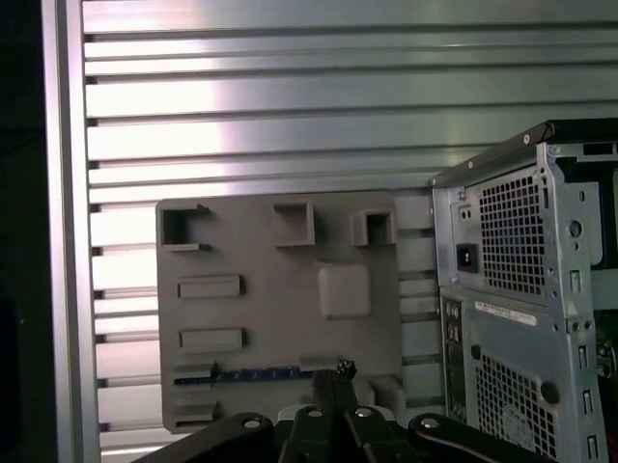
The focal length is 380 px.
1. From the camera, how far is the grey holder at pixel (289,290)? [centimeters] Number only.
34.3
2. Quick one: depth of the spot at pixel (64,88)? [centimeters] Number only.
34.4
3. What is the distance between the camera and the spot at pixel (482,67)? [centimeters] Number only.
36.7
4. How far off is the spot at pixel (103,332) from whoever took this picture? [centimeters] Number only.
34.1
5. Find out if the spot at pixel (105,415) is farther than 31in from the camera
no
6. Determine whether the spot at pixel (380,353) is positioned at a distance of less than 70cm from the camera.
yes
